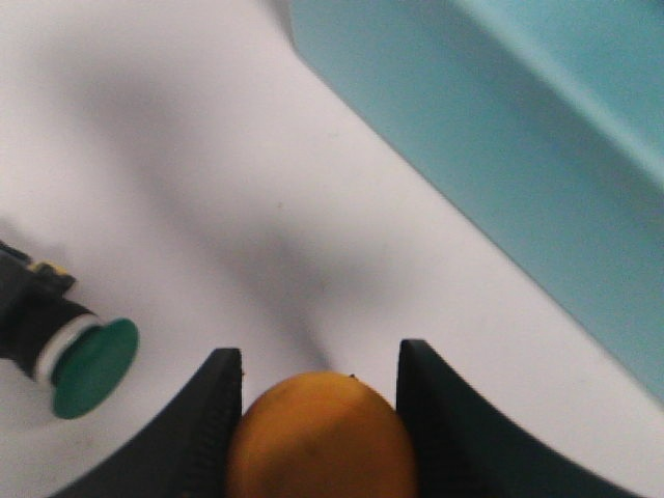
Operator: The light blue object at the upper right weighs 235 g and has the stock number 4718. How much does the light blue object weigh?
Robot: The light blue object weighs 235 g.
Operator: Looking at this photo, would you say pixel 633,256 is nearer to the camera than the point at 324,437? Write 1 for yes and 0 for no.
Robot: 0
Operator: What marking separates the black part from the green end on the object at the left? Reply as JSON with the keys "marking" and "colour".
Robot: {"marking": "band", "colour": "whitish"}
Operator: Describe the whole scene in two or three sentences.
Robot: Two dark gripper fingers reach in from the bottom edge, with a round orange object between them. To the left is a black object with a light band and a green round end, and a light blue object with straight edges fills the upper right. They are over a pale, plain surface, and the picture is somewhat blurry.
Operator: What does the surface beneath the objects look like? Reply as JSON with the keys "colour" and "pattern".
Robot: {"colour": "pale, off-white", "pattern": "plain, with soft shadows"}
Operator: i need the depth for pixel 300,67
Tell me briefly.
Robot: 23.9 centimeters from the camera.
